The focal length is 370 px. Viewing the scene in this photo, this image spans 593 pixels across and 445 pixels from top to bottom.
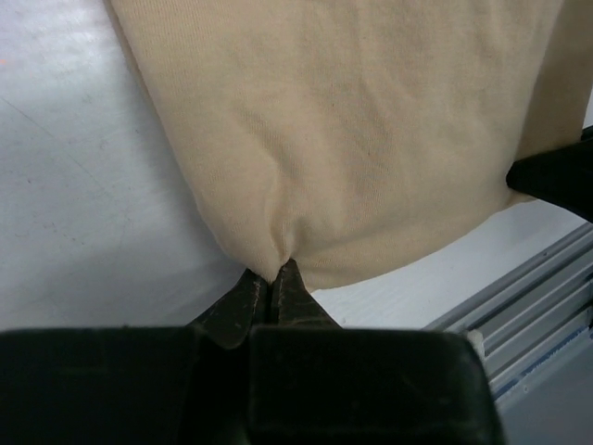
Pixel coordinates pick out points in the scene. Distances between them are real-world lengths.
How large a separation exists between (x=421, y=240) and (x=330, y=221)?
57 mm

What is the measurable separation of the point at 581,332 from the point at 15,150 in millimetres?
398

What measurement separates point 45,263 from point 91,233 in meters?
0.017

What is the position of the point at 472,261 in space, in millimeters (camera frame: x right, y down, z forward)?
(106, 21, 209)

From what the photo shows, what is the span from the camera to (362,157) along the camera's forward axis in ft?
0.468

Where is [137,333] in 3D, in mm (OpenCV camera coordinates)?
(-15, 10, 35)

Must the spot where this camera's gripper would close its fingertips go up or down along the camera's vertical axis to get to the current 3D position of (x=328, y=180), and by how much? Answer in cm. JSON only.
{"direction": "up", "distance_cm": 3.4}

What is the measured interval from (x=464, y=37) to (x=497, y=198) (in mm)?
84

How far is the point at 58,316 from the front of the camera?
123mm

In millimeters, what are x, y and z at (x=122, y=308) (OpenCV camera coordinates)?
(-60, 30, 131)

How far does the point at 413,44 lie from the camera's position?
0.138 m

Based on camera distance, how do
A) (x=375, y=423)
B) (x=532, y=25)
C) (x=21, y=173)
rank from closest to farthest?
(x=375, y=423), (x=21, y=173), (x=532, y=25)

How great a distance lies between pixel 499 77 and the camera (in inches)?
6.39

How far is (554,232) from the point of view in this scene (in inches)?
9.31

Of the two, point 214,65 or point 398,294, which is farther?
point 398,294

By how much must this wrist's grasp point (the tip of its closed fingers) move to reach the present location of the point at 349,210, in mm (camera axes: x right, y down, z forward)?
(29, -23, -4)

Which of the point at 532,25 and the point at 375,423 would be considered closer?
the point at 375,423

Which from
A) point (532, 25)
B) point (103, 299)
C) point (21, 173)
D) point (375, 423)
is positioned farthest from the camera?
point (532, 25)

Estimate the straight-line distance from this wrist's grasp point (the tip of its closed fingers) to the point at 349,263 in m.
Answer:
0.032

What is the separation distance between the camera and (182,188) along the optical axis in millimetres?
127

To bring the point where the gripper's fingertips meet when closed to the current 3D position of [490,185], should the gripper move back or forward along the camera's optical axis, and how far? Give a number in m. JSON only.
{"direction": "forward", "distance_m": 0.033}

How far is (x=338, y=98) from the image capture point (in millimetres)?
134

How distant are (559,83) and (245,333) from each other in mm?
187

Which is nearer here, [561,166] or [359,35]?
[359,35]

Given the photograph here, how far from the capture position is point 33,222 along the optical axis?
0.111m

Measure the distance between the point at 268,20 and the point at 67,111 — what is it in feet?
0.221

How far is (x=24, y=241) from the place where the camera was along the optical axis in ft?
0.365
